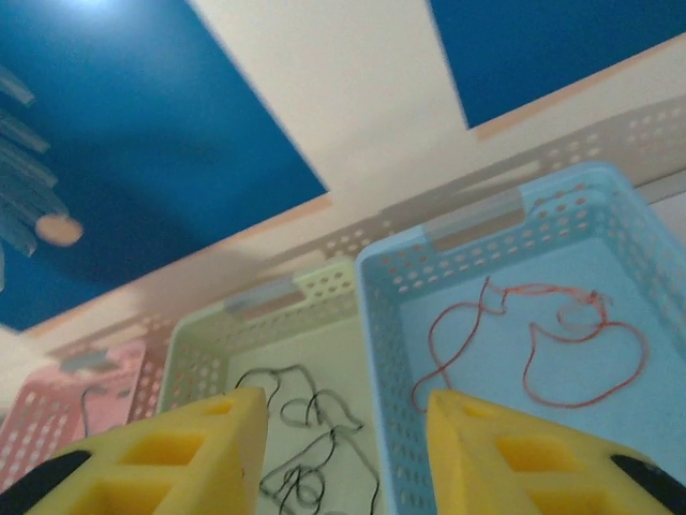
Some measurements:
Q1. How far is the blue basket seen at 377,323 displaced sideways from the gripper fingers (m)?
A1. 0.026 right

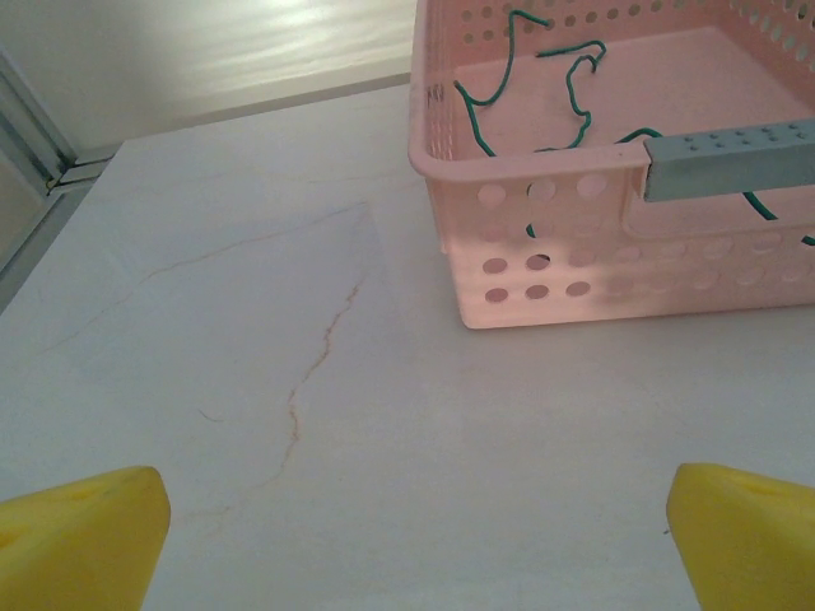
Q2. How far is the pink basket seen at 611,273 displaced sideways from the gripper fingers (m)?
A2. 0.069 right

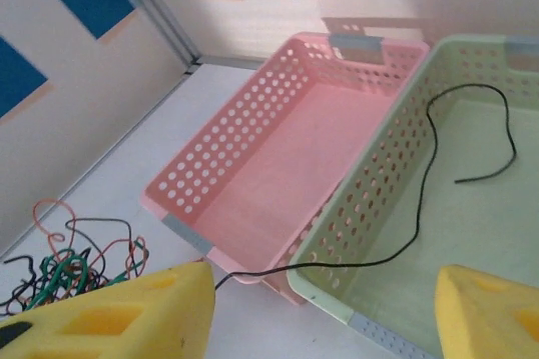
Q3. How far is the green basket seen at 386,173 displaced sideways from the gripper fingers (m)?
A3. 0.059 right

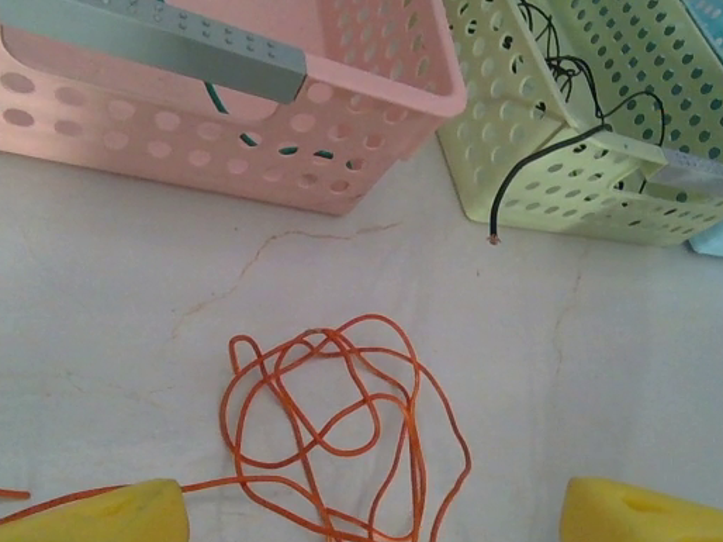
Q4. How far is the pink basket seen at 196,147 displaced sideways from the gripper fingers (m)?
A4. 0.064 left

